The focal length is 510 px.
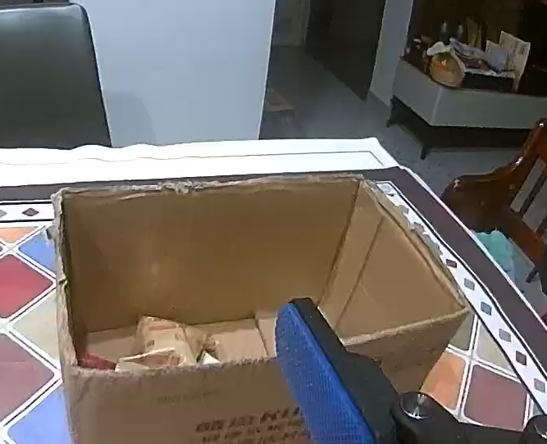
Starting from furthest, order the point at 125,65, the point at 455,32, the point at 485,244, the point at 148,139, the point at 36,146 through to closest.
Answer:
the point at 455,32, the point at 148,139, the point at 125,65, the point at 36,146, the point at 485,244

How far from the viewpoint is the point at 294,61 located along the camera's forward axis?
134.16 inches

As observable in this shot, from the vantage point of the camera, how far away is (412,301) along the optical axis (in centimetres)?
34.6

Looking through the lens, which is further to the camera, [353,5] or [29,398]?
[353,5]

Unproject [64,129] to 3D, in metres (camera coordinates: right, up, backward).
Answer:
(-0.426, 0.189, -0.959)

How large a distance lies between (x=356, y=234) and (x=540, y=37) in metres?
2.864

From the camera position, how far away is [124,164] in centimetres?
63.4

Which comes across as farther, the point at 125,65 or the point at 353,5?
the point at 353,5

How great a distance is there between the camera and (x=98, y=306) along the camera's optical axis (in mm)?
376

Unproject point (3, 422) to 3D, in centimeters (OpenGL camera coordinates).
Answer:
(-18.7, -15.5, -31.3)

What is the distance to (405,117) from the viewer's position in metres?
2.686

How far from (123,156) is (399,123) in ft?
7.663

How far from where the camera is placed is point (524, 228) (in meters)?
0.879

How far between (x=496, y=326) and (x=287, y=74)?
9.358ft

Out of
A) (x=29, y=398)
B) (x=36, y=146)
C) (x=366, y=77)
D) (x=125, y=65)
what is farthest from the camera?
(x=366, y=77)

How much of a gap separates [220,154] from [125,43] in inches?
31.21

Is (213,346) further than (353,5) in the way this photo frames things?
No

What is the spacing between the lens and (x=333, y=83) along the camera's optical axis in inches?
124.91

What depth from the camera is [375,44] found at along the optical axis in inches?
111.96

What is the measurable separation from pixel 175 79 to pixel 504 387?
1250mm

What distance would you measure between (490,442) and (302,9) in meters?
3.752

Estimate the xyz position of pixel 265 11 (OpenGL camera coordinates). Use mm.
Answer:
(0, 609, -1398)

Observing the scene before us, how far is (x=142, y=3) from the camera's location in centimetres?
124.9
